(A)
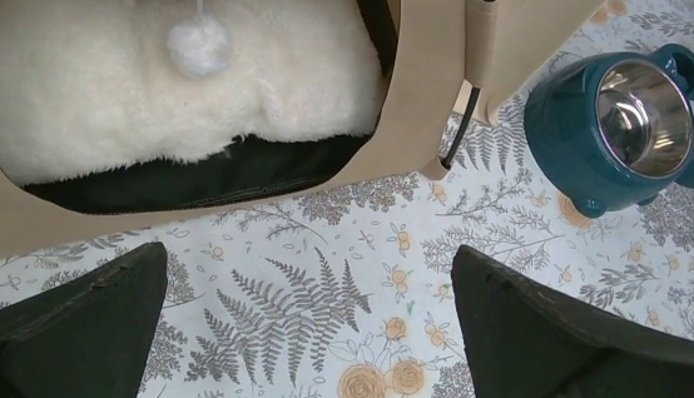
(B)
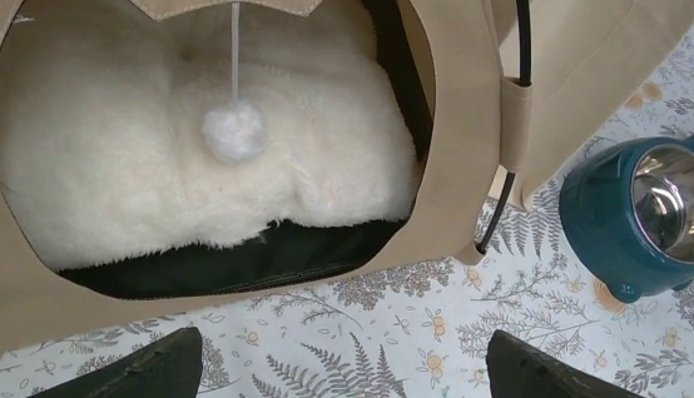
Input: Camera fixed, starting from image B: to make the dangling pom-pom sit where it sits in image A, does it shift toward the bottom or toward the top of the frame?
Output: toward the top
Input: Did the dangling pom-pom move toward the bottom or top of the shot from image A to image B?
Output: bottom
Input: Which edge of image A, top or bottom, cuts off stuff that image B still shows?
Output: top
